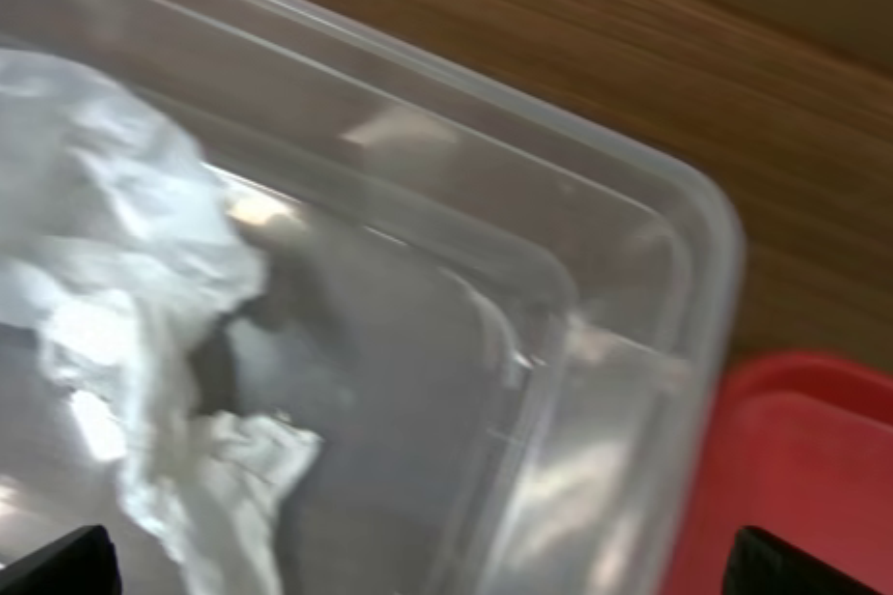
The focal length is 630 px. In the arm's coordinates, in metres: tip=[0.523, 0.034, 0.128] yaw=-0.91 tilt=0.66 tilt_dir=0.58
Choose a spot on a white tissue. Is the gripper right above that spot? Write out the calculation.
White tissue: at (10, 190)
Where the gripper would land: (400, 506)
Offset right in the image: about -0.121 m
Offset up in the image: about 0.095 m
Image right, in the arm's axes = (cos(yaw), sin(yaw)) = (cos(-0.91), sin(-0.91)) = (0.614, -0.790)
Image up, in the arm's axes = (-sin(yaw), cos(yaw)) = (0.790, 0.614)
Move = offset right * image right + offset up * image up = -0.121 * (0.614, -0.790) + 0.095 * (0.790, 0.614) = (0.001, 0.154) m
Target = tip + move = (0.523, 0.034) + (0.001, 0.154) = (0.524, 0.188) m
Length of the move = sqrt(0.001^2 + 0.154^2) = 0.154 m
Lined up (within 0.02 m)? 0.154 >= 0.02, so no
